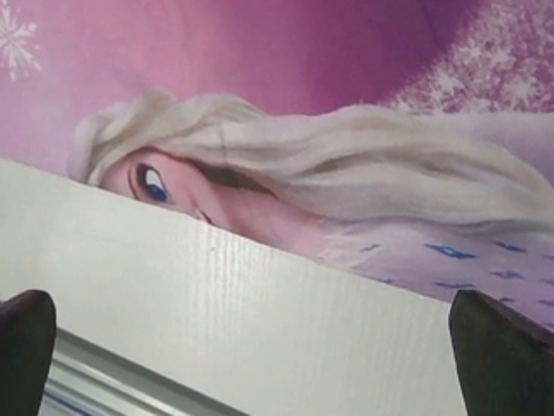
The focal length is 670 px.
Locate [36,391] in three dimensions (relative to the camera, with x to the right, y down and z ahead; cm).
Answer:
(-5.0, 3.8, 13.7)

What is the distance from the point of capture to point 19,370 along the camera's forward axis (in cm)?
12.6

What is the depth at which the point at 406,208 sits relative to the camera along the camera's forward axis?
0.233 meters

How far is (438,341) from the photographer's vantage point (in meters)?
0.274

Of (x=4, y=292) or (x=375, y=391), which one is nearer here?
(x=375, y=391)

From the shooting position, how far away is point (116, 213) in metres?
0.320

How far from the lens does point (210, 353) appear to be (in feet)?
1.188

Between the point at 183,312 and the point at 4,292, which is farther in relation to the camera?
the point at 4,292

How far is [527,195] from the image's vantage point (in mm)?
210

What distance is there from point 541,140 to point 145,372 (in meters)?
0.291

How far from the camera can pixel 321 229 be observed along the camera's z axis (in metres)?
0.256

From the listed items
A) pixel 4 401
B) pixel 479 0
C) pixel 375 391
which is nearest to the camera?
pixel 4 401

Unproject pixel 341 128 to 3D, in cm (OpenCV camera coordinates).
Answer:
(2.2, -2.7, 22.7)

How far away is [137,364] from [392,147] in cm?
25.1

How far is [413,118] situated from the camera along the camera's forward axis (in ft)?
0.695

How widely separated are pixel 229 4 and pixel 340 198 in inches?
3.09

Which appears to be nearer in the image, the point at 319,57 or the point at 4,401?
the point at 4,401

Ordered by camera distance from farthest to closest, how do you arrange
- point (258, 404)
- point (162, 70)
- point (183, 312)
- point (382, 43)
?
1. point (258, 404)
2. point (183, 312)
3. point (162, 70)
4. point (382, 43)

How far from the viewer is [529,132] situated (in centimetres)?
19.7

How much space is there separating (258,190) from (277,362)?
0.385 feet

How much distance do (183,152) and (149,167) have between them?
22 mm

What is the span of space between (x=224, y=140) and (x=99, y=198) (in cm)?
9.4

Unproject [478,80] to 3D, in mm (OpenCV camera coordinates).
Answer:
(58, -37, 194)
